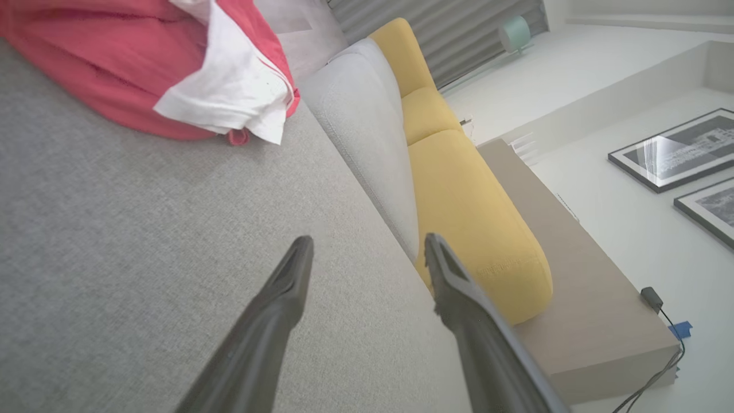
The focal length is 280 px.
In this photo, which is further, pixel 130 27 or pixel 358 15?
pixel 358 15

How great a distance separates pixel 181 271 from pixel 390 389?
255 millimetres

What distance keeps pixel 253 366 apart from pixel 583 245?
1.268 meters

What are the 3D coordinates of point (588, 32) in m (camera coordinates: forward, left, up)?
(2.497, -2.063, 1.744)

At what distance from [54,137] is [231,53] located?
103mm

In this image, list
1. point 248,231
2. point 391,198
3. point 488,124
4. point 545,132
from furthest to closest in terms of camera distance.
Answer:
point 488,124 → point 545,132 → point 391,198 → point 248,231

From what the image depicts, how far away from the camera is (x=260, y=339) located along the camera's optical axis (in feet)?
0.218

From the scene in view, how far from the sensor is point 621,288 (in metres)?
0.846

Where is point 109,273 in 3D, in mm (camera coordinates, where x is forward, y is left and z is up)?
(135, 128, -27)

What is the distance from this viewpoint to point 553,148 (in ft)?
6.340

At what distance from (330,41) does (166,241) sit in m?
2.777

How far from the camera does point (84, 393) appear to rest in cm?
11.6

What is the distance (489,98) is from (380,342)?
270.1 cm

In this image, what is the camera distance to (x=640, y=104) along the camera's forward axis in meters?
1.729

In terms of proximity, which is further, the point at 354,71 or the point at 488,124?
the point at 488,124

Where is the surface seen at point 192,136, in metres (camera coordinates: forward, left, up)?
(0.198, 0.124, 0.059)

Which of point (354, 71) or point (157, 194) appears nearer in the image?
point (157, 194)

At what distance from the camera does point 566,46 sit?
2.478 metres

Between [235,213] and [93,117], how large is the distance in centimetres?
9.8

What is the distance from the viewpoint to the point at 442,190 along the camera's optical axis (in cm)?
117.3

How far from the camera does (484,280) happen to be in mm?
799

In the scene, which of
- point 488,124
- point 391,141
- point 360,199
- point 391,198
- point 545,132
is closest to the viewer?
point 360,199

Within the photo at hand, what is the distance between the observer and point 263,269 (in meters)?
0.217
